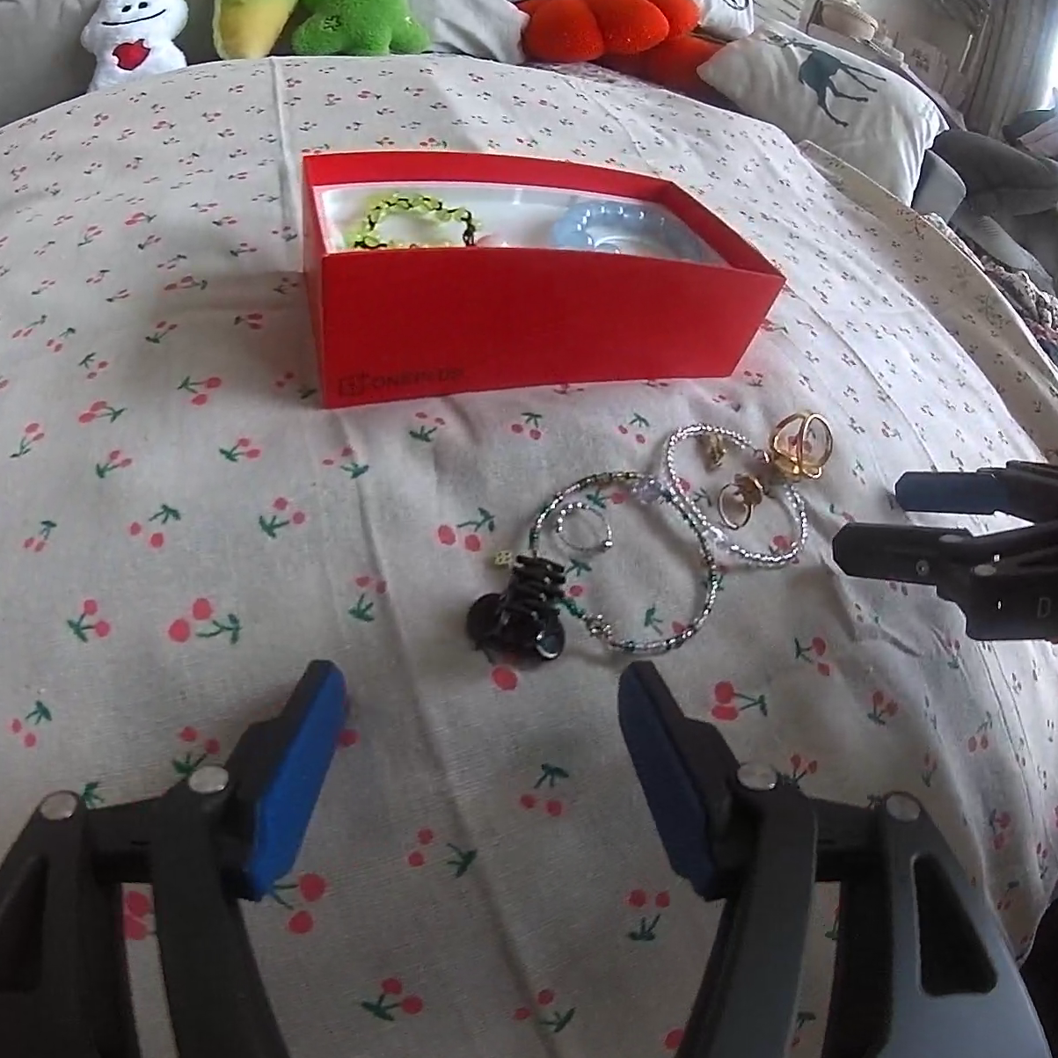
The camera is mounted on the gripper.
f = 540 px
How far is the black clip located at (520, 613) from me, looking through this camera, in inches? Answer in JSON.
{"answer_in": 5.0}
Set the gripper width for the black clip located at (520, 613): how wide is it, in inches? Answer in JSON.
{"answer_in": 0.9}
